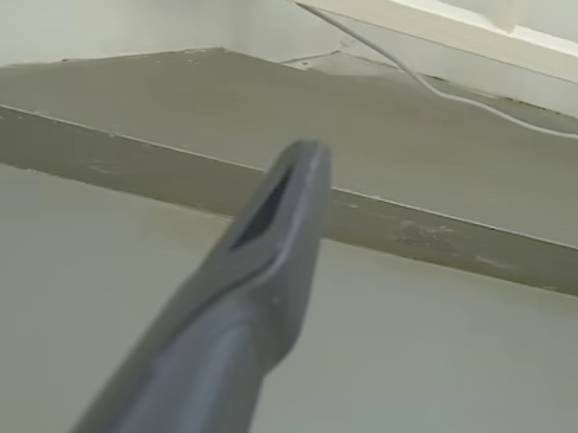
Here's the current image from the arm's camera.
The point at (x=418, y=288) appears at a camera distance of 78.2 centimeters.
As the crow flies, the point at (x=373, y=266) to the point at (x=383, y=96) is 27.3 centimeters.
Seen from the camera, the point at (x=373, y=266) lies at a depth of 79.3 centimeters.
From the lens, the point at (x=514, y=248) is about 77.7 centimeters away.
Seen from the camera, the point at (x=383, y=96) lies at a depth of 94.3 centimeters.
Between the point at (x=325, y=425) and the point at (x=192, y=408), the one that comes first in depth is the point at (x=192, y=408).
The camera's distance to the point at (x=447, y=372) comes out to 70.0 centimeters.
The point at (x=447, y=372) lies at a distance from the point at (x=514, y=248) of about 17.4 centimeters.
